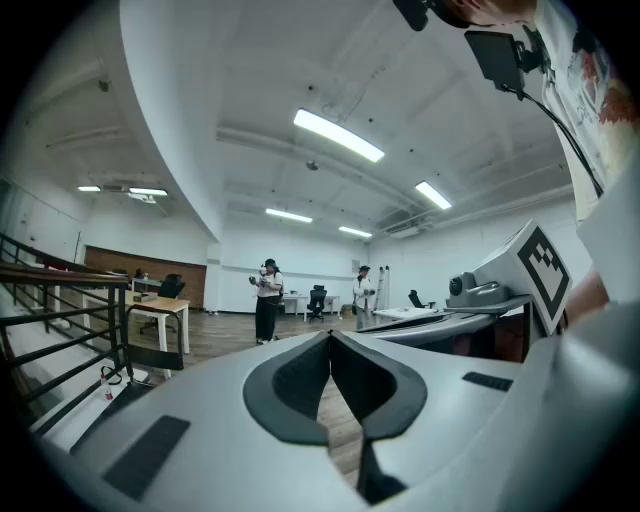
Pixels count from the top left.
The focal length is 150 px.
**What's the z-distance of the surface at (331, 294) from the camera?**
5777mm

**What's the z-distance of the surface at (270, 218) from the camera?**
4817mm

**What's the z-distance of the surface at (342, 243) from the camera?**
6212mm

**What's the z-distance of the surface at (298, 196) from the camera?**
4012mm

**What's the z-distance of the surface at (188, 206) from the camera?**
1854mm

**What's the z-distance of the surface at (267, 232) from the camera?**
4903mm

